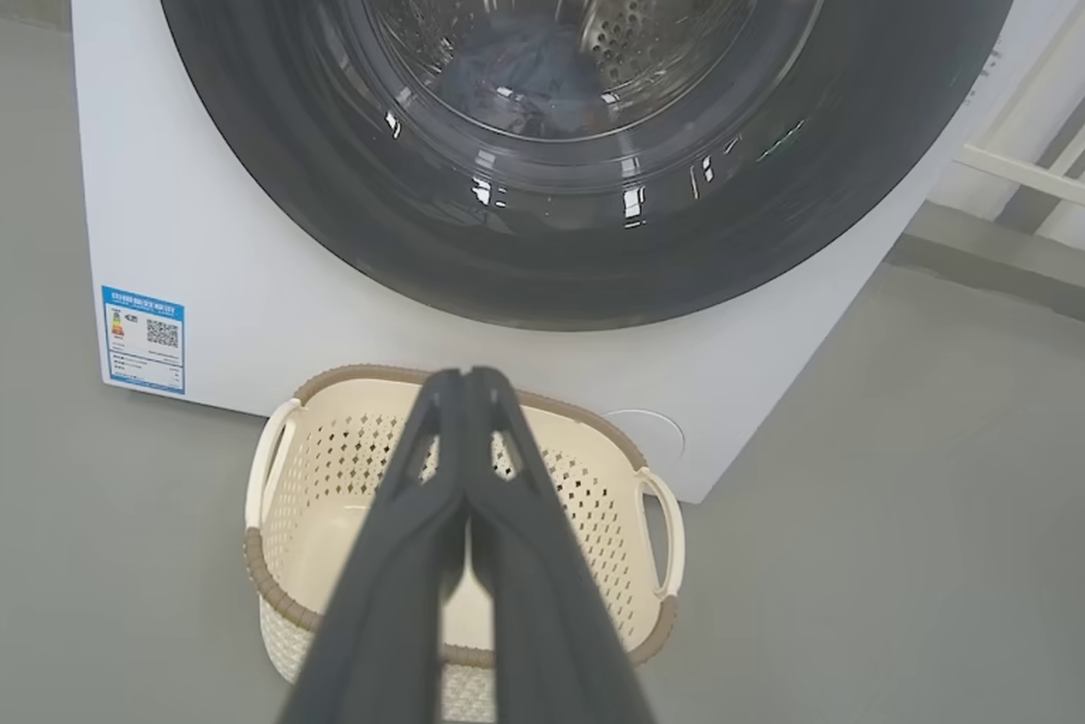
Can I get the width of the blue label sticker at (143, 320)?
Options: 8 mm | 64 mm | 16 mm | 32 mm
64 mm
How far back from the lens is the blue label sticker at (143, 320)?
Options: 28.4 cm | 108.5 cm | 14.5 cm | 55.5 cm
55.5 cm
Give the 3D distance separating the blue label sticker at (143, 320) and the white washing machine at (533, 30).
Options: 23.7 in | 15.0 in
15.0 in
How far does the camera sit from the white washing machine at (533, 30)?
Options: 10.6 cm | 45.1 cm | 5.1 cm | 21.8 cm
45.1 cm
